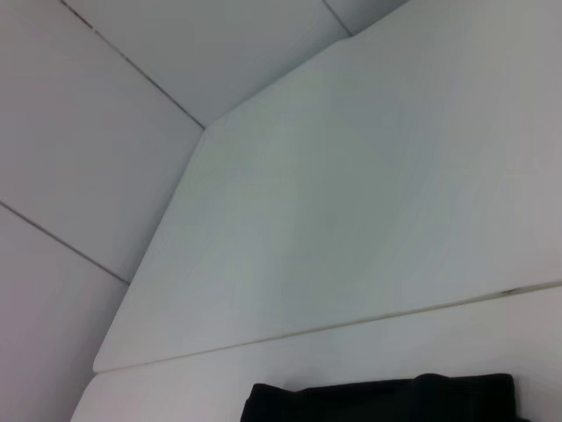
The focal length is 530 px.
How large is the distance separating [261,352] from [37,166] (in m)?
0.615

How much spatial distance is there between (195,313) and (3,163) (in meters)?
0.460

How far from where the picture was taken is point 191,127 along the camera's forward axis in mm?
1232

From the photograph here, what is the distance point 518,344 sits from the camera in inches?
14.87

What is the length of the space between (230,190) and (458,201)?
49.2 centimetres

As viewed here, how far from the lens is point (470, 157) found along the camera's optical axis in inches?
21.02

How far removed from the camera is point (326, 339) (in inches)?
20.52

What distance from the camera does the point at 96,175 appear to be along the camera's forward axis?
1041 millimetres

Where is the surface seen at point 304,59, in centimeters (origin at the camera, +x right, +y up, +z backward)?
(3.4, 29.8, -104.2)

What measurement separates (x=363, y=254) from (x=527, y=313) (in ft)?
0.650

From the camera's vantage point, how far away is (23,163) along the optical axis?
94.9 cm

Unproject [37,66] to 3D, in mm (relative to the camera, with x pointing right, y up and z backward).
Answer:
(-466, 272, -1004)

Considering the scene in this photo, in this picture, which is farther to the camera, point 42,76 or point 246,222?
point 42,76

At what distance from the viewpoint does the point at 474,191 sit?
500 millimetres

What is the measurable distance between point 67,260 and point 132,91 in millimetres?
390

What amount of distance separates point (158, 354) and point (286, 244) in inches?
9.86

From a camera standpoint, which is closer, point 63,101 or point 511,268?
point 511,268

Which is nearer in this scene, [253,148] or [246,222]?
[246,222]

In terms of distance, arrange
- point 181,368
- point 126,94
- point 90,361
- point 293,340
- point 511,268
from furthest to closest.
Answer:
1. point 126,94
2. point 90,361
3. point 181,368
4. point 293,340
5. point 511,268

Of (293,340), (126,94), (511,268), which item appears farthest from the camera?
(126,94)

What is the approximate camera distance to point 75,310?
3.133 feet

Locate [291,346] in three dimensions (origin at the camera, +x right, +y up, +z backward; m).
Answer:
(0.004, -0.140, -0.552)

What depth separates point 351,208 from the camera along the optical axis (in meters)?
0.625
